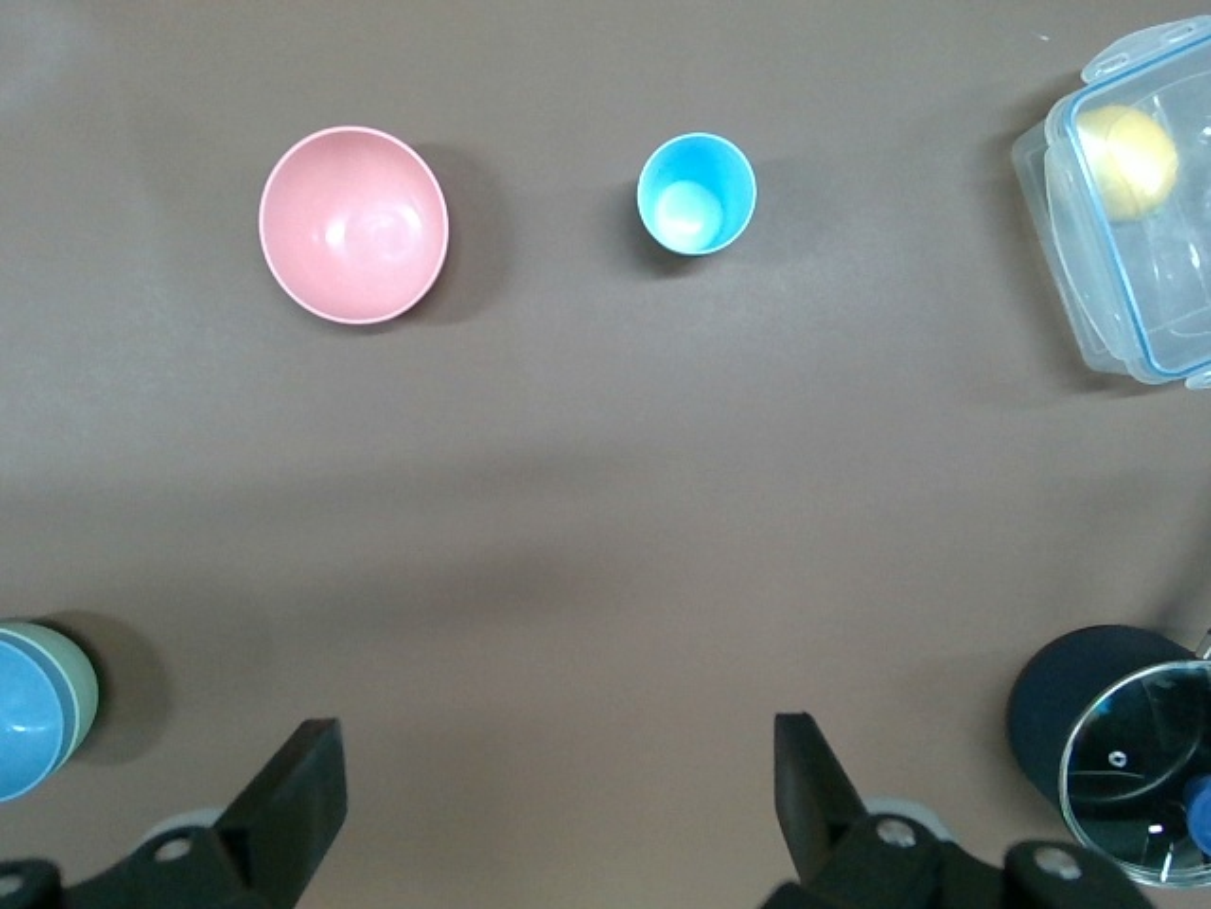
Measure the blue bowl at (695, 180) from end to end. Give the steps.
True size ≈ 8.6 cm
Edges: (697, 133), (697, 254)
Size in the image = 254 - 133 = 121 px
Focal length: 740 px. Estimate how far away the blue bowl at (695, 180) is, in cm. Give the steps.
Distance from the camera = focal length * true size / size in the image = 740 * 8.6 / 121 = 52.6 cm
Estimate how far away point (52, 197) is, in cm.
56.7
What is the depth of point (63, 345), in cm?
58.3
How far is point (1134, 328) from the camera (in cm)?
48.2
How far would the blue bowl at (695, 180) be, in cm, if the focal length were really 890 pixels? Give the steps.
Distance from the camera = focal length * true size / size in the image = 890 * 8.6 / 121 = 63.3 cm
